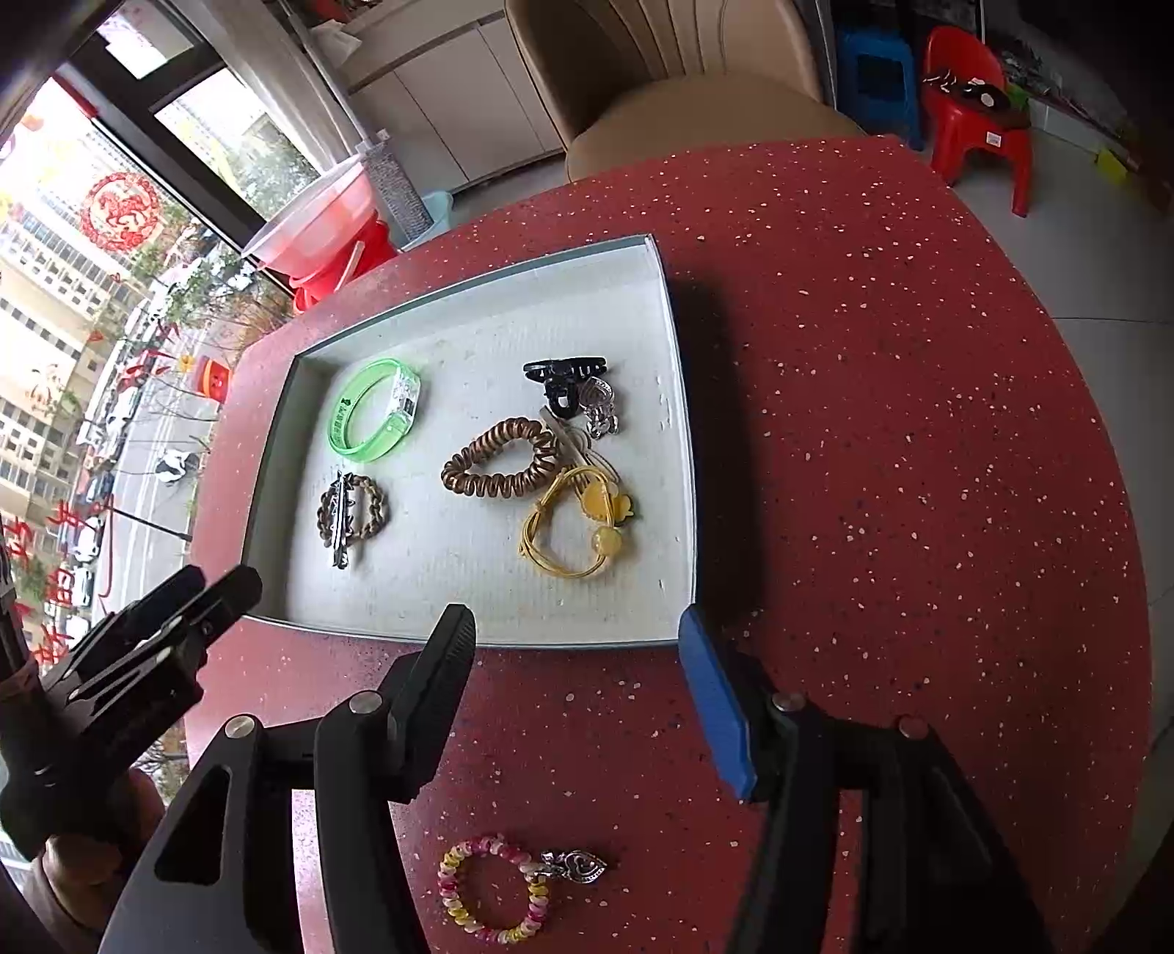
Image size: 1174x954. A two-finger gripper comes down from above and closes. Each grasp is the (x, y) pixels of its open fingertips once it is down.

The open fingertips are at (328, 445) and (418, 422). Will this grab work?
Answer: Yes

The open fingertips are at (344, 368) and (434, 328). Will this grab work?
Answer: No

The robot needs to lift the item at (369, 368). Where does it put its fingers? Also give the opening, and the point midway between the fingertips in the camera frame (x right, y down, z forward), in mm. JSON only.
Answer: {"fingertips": [[338, 465], [413, 358]], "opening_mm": 90, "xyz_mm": [-137, -61, 283]}

